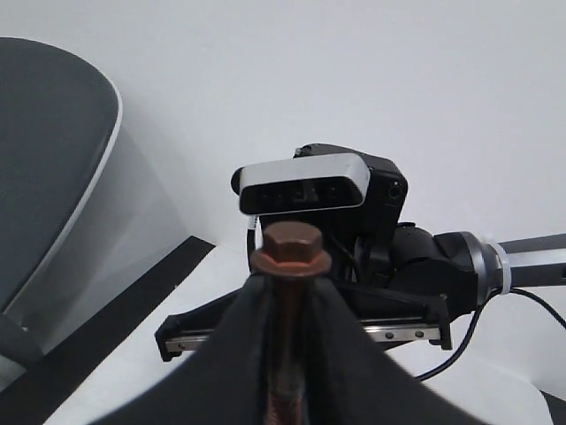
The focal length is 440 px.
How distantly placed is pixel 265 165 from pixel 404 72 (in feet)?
1.32

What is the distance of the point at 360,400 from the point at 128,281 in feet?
2.74

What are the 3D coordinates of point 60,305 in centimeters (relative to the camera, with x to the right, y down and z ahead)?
(-45.4, 22.7, 89.7)

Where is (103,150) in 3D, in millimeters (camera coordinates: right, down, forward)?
(-224, -53, 544)

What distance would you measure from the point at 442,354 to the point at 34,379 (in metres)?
0.56

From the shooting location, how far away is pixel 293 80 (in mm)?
630

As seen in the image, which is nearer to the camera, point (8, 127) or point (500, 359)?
point (8, 127)

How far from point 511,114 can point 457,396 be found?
0.39 metres

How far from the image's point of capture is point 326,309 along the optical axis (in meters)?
0.10

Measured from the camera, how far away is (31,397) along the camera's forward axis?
41.4cm

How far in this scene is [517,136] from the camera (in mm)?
567

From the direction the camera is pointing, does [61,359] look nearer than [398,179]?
No

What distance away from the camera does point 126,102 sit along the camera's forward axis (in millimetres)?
718

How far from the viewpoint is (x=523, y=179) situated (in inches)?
22.87

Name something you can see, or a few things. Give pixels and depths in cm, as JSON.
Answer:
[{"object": "held bolt", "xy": [290, 251], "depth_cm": 9.9}]

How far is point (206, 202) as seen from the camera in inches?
29.16

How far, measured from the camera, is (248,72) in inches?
25.44

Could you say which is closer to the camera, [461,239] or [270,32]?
[461,239]
